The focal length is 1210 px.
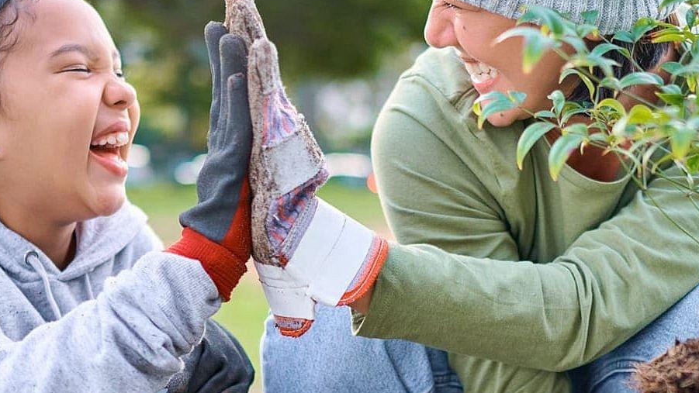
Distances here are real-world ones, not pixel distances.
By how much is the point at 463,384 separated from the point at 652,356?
1.21ft

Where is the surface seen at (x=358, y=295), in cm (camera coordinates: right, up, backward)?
(1, -15, -182)

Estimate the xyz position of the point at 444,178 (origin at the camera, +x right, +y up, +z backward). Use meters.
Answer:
(0.18, 0.03, -2.29)

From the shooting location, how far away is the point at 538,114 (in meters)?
1.73

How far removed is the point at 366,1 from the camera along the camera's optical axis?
20.0m

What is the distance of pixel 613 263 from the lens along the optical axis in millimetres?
2113

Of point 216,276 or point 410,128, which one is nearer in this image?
point 216,276

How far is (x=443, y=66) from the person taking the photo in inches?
95.4

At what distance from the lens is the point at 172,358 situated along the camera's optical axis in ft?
5.71

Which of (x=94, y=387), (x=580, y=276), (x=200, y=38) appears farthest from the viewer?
(x=200, y=38)

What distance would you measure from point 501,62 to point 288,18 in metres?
18.1

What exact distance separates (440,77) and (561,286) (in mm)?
549

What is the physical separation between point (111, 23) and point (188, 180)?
4.27 m

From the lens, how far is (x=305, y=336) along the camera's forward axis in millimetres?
2322

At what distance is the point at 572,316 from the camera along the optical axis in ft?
6.70

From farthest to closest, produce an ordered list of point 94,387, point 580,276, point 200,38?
point 200,38, point 580,276, point 94,387

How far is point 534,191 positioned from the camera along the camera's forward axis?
2.37 metres

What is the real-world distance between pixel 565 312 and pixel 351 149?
45.5 meters

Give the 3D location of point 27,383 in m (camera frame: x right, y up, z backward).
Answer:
(-0.46, -0.27, -1.74)

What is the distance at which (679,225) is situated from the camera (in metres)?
2.14

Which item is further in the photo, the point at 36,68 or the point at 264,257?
the point at 36,68

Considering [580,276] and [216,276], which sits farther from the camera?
[580,276]

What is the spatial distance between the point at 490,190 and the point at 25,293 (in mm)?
885
